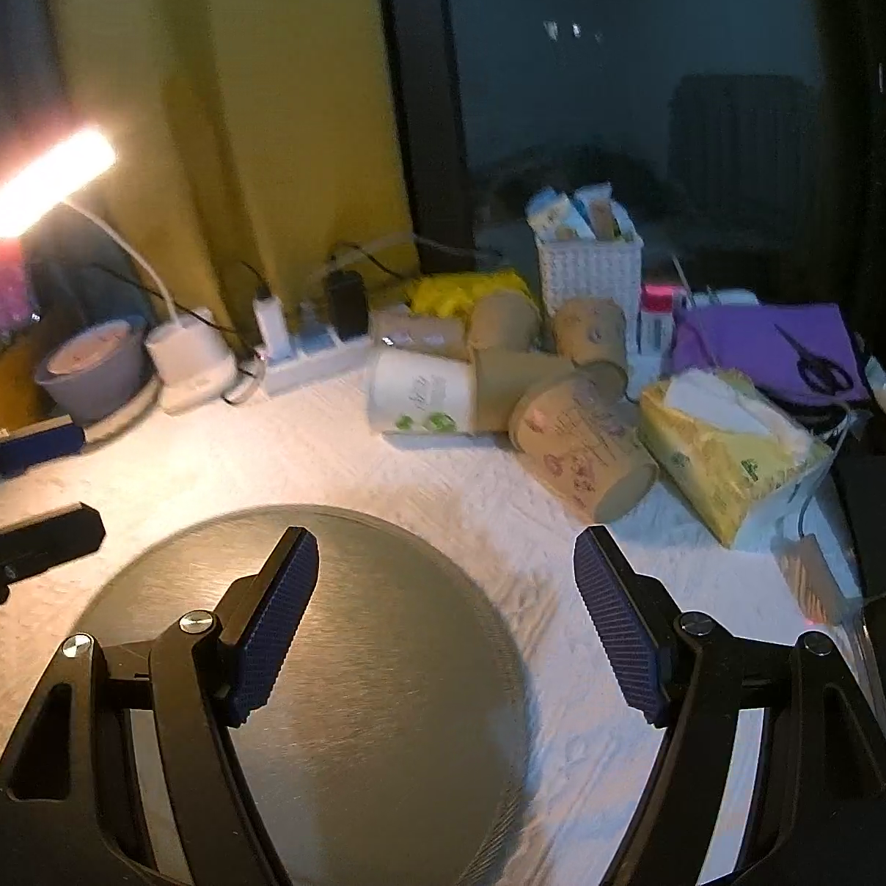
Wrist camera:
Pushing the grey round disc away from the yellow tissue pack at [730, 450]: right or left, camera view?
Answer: left
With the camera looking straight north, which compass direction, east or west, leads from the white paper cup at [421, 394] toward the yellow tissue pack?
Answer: east
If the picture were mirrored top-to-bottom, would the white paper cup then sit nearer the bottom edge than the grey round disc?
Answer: yes
